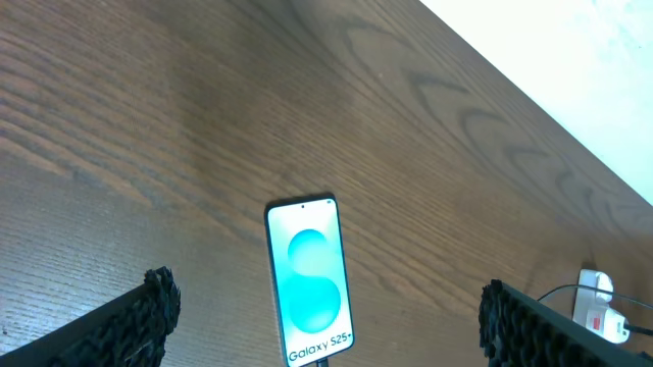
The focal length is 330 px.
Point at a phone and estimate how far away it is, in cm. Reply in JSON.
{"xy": [302, 222], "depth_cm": 32.3}
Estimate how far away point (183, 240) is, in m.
0.281
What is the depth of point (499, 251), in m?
0.469
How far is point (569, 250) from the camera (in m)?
0.555
